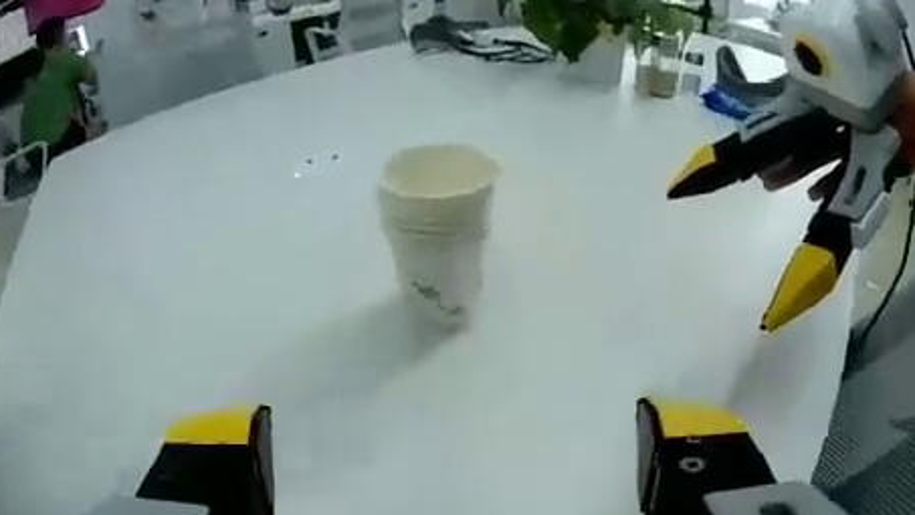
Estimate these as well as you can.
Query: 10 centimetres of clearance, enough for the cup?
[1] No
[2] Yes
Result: 2
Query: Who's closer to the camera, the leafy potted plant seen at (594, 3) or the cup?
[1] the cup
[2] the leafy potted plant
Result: 1
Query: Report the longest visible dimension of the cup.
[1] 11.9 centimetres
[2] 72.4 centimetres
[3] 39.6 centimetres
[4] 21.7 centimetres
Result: 1
